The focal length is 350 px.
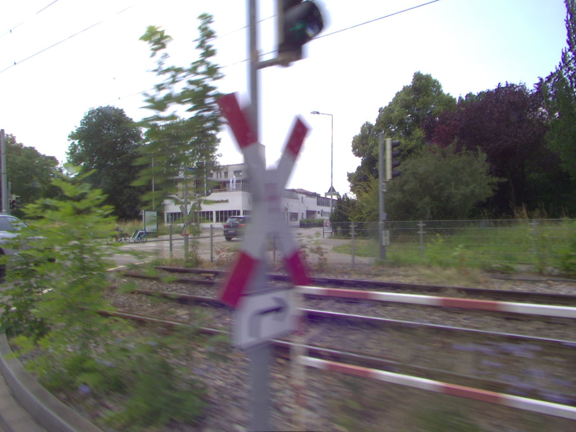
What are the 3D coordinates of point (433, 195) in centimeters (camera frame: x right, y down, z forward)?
(602, -81, 1464)

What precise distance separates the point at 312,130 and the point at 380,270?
766 centimetres

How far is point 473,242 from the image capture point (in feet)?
41.0

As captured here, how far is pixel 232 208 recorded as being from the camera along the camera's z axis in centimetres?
4680

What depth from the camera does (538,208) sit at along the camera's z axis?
871 inches

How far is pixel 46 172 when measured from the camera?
222 feet

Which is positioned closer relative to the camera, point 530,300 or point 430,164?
point 530,300

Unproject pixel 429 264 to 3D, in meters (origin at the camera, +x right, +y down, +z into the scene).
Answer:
(3.61, 1.19, 9.03)

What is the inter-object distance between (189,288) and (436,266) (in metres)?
6.03

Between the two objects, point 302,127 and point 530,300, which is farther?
point 530,300

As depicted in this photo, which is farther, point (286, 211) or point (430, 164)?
point (430, 164)

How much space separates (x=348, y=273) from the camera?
30.9 feet

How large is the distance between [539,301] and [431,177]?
28.9 feet

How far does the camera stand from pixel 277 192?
217cm

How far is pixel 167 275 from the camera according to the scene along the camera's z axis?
424 inches

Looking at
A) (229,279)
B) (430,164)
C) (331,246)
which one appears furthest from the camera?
(331,246)

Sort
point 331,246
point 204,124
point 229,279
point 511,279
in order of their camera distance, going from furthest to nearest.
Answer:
point 331,246 > point 229,279 > point 511,279 > point 204,124

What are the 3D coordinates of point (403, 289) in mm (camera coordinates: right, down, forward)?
(2502, 1542, 7636)

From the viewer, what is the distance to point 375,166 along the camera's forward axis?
43.4m

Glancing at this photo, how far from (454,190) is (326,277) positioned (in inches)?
277

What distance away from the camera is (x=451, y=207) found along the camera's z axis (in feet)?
47.7

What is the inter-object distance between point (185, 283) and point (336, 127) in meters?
7.48

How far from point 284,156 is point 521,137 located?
20.0 meters
